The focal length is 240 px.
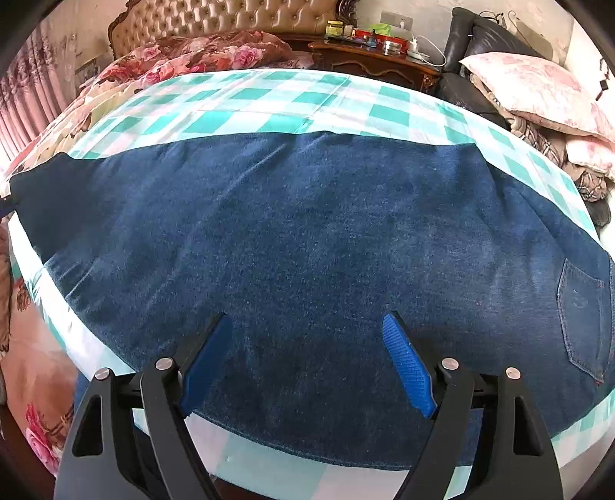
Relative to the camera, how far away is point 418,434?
90mm

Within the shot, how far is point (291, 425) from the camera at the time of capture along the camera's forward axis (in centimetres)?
9.9

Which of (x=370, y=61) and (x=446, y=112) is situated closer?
(x=446, y=112)

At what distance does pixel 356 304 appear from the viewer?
0.13 metres

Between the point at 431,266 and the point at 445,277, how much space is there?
0.01m

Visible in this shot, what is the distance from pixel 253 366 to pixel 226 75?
591 mm

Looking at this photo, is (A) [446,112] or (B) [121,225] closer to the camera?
(B) [121,225]

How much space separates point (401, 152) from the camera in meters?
0.20

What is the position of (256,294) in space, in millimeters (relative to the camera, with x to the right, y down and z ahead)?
(-30, 22, 135)

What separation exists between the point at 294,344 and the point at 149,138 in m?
0.35

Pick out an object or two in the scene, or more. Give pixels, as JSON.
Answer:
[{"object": "back pocket", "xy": [584, 315]}]

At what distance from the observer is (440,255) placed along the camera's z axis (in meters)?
0.15

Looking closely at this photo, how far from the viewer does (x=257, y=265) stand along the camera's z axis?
0.14 meters

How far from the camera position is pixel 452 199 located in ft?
0.57

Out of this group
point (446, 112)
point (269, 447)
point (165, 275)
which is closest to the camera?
point (269, 447)

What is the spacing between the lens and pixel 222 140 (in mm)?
211

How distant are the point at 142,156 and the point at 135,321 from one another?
0.664 ft

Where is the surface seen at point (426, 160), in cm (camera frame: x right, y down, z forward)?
(11.4, -9.3, 19.9)
